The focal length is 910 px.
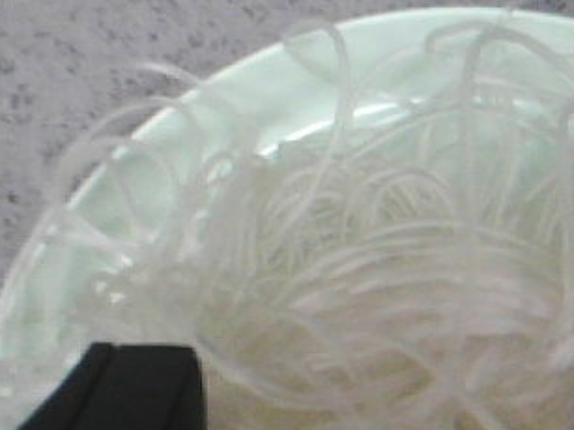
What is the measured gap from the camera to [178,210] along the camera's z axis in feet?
0.625

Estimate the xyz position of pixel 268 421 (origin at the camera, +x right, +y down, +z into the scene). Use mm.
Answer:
(-3, 35, 156)

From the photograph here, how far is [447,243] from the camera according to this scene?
0.552ft

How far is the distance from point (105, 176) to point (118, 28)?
47 mm

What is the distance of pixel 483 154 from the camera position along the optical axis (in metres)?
0.182

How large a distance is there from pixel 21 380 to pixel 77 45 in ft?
0.258

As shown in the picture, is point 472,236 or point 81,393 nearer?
point 81,393

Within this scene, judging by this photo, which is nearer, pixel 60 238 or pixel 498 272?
pixel 498 272

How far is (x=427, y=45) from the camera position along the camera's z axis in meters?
0.187

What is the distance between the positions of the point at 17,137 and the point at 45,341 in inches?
2.07

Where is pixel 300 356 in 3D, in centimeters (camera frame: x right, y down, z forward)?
(0.2, 2.5, 16.2)

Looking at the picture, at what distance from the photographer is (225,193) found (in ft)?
0.623

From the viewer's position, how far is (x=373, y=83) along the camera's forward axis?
192mm

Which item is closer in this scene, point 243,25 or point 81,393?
point 81,393

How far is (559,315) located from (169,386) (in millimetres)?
76

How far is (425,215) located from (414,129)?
0.89 inches

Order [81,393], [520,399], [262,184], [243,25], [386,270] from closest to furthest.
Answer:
[81,393], [520,399], [386,270], [262,184], [243,25]

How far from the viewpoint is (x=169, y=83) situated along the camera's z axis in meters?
0.211

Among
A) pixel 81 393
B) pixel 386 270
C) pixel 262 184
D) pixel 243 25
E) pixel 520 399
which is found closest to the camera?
pixel 81 393

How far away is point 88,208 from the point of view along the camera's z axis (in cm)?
18.6

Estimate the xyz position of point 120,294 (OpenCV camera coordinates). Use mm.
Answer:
(-32, 16, 186)

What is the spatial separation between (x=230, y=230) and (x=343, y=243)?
0.92 inches

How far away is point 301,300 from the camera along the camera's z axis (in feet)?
0.560
